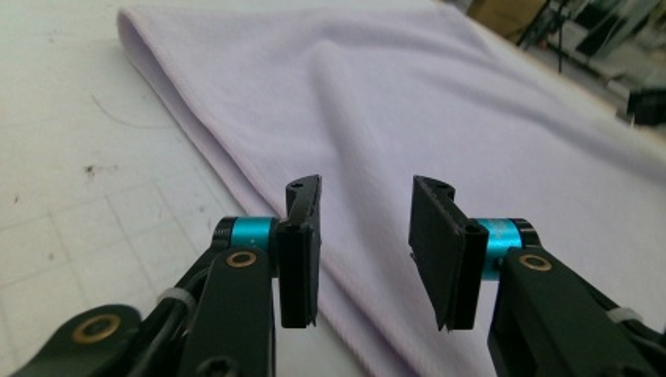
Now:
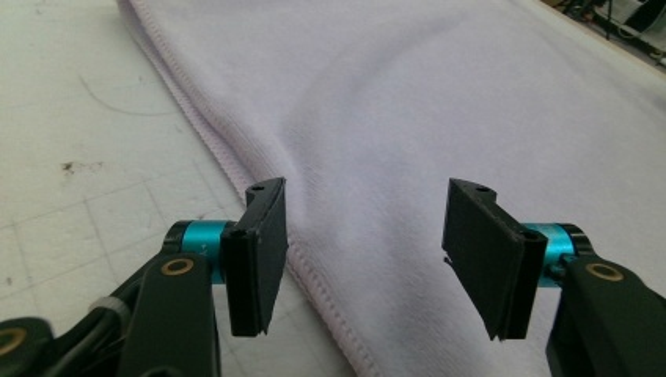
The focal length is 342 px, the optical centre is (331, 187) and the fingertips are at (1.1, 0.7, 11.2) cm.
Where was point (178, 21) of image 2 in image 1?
[181, 47]
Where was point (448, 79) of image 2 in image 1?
[402, 99]
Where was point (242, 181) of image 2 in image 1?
[233, 181]
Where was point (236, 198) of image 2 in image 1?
[228, 195]
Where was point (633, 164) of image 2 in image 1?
[559, 170]
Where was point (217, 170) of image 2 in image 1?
[211, 173]
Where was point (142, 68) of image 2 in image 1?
[143, 89]
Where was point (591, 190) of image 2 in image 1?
[522, 192]
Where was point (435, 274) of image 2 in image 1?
[403, 269]
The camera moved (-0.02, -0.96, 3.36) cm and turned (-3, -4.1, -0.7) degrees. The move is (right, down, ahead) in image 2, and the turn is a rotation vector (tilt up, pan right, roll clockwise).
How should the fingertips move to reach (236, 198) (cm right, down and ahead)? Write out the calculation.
In image 1: (228, 195)
Lens distortion: small
Without the rotation = (228, 195) rotated by (3, 4.1, 0.7) degrees = (254, 176)
Shift in y = 176 - 198 = -22 px
Pixels from centre = 176 - 187 = -11 px
Depth = (focal length × move down - pixels from centre × move ahead) / shift = (342 × (-0.96) - (-11) × 3.36) / (-22) = (-328.32 - (-36.96)) / (-22) = -291.36 / (-22) = 13.2 cm
Right of the camera = (x - centre x) × depth / focal length = (236 - 331) × 13.2 / 342 = -3.7 cm
Down from the camera = (y - centre y) × depth / focal length = (198 - 187) × 13.2 / 342 = 0.4 cm
Offset = (right, down, depth) - fingertips = (-3.7, 0.4, 13.2) - (1.1, 0.7, 11.2) = (-4.8, -0.3, 2.0) cm
Between the fingers? no
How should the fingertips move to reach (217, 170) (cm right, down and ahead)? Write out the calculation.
In image 1: (211, 173)
Lens distortion: small
Without the rotation = (211, 173) rotated by (3, 4.1, 0.7) degrees = (238, 154)
Shift in x = 238 - 217 = 21 px
Pixels from centre = 238 - 331 = -93 px
Depth = (focal length × move right - pixels from centre × move ahead) / shift = (342 × (-0.02) - (-93) × 3.36) / 21 = (-6.84 - (-312.48)) / 21 = 305.64 / 21 = 14.6 cm
Right of the camera = (x - centre x) × depth / focal length = (217 - 331) × 14.6 / 342 = -4.9 cm
Down from the camera = (y - centre y) × depth / focal length = (170 - 187) × 14.6 / 342 = -0.7 cm
Offset = (right, down, depth) - fingertips = (-4.9, -0.7, 14.6) - (1.1, 0.7, 11.2) = (-6.0, -1.4, 3.4) cm
Between the fingers? no
